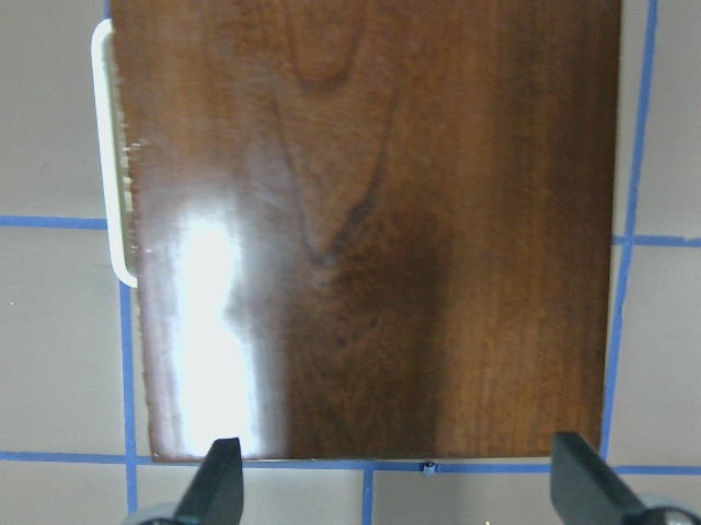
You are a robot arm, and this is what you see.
For the fingers to line up with the white handle near <101, 48>, the hand should shift 165 millimeters left.
In the wrist camera image, pointing straight at the white handle near <101, 48> requires the gripper to move up.
The camera depth at the white handle near <101, 48> is 303 millimeters.
Right now, the glossy dark brown wooden box near <374, 185> is 148 millimeters from the gripper tips.
